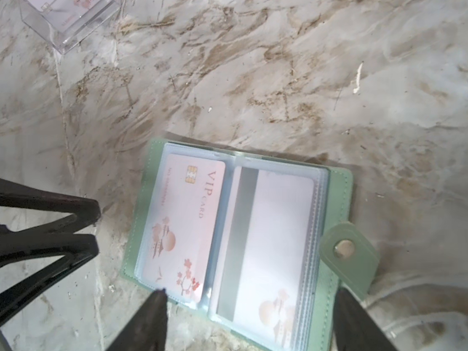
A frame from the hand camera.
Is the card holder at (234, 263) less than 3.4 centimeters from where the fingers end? no
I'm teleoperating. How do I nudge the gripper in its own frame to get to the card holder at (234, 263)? left by 0.8 centimeters, down by 5.5 centimeters, forward by 6.4 centimeters
